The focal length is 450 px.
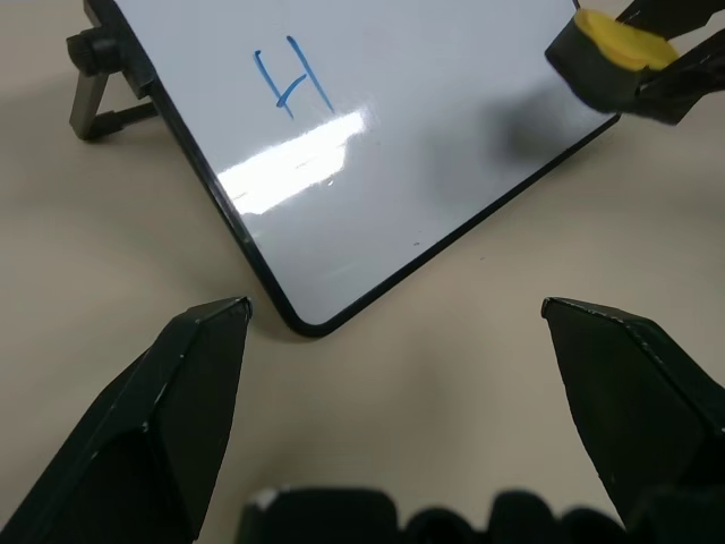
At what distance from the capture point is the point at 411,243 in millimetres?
199

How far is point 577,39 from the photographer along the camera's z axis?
16.2cm

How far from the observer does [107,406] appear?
61 mm

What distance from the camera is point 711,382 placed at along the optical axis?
64mm

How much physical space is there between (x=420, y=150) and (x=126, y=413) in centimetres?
17.6

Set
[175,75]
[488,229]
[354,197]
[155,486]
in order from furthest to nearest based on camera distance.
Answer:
[488,229], [354,197], [175,75], [155,486]

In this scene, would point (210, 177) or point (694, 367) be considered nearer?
point (694, 367)

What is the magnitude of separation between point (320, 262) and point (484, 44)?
15.4cm

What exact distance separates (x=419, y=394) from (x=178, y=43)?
155 millimetres

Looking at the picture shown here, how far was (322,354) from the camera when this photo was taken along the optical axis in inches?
6.76

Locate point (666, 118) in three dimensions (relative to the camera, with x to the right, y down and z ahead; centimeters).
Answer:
(12.0, -6.2, 17.3)

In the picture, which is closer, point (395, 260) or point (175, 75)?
point (175, 75)

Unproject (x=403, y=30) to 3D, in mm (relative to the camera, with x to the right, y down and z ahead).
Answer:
(20, -116, 209)

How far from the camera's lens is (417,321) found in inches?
7.41

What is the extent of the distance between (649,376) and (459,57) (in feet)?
0.661

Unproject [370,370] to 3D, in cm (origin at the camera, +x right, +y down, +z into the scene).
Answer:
(0.3, 3.6, 17.1)

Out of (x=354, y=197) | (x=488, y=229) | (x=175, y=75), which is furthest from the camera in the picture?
(x=488, y=229)

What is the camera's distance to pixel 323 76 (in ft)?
0.609

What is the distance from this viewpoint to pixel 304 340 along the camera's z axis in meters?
0.174

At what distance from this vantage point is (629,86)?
0.158 m

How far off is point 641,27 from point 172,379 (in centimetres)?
21.5

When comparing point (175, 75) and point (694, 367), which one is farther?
point (175, 75)

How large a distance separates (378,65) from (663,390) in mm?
179
